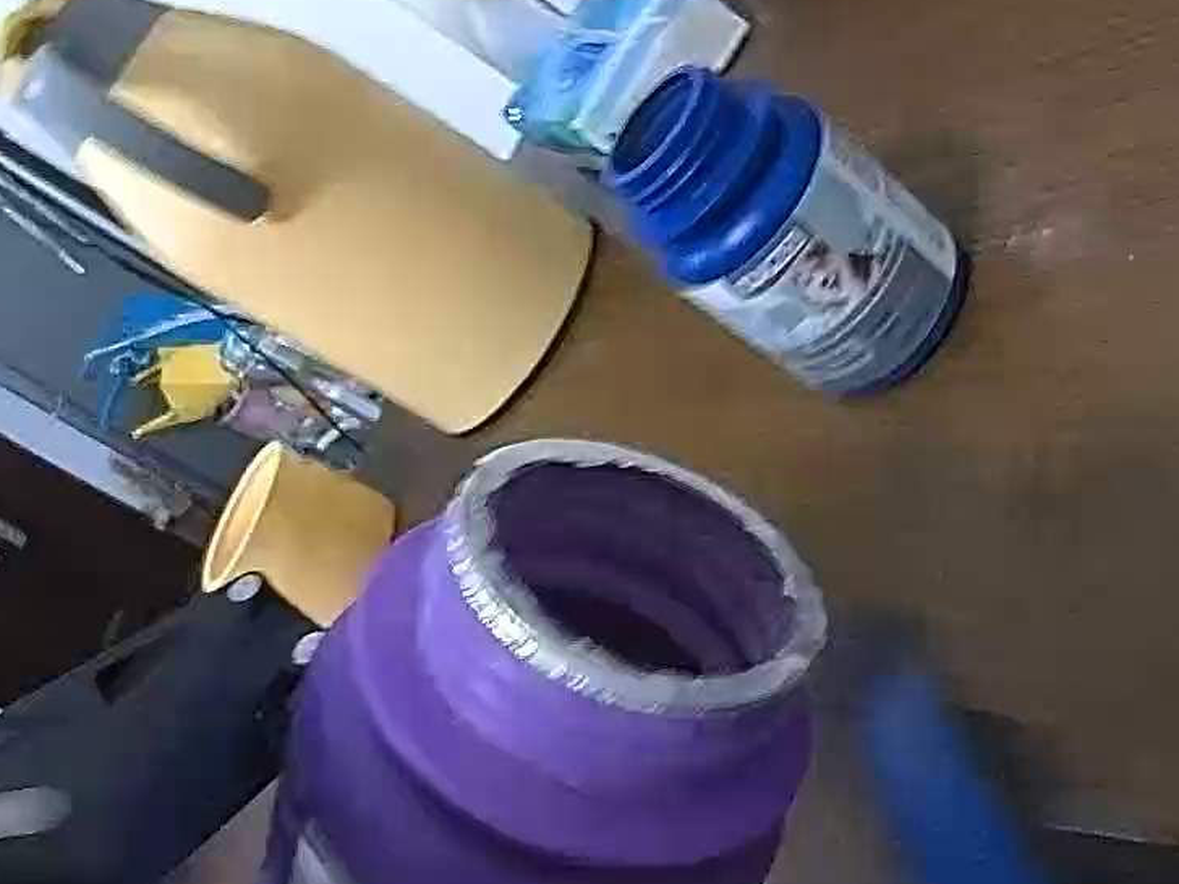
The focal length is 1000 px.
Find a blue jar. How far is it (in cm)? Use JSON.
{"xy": [747, 196], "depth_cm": 24.7}
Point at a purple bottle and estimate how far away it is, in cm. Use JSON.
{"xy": [549, 745], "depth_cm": 10.2}
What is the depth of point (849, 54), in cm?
39.6
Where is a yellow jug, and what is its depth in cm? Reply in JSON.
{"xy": [280, 182], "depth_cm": 43.2}
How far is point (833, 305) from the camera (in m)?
0.258
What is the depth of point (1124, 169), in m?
0.238
